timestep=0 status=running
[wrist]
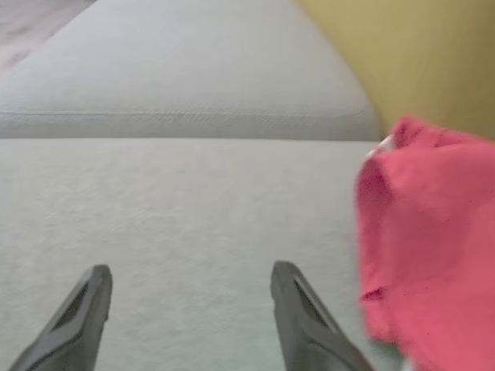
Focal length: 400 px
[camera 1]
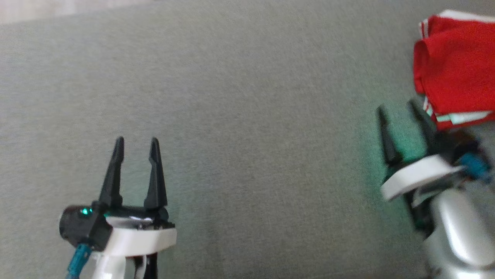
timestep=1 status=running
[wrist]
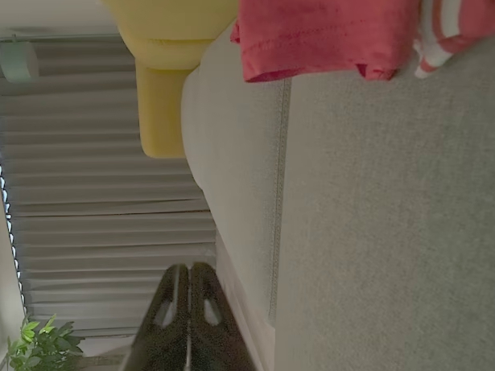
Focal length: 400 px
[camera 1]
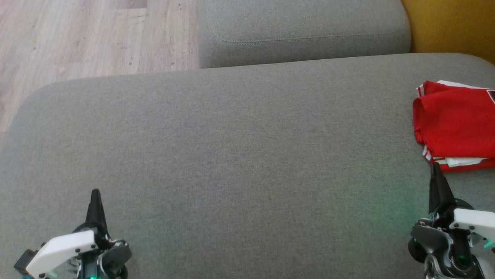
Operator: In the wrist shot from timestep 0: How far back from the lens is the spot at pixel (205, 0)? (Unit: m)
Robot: 0.898 m
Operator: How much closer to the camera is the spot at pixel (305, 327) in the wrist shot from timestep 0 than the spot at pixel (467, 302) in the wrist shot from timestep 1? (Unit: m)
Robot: 0.070 m
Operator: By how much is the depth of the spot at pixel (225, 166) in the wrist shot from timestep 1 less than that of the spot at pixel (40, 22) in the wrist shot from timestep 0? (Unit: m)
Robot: 1.516 m
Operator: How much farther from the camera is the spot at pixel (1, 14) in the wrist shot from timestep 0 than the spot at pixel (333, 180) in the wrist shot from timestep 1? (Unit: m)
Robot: 2.192 m
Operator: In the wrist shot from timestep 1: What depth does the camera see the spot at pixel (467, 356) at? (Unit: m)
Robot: 0.150 m
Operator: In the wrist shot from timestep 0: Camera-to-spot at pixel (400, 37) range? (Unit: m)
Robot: 0.570 m
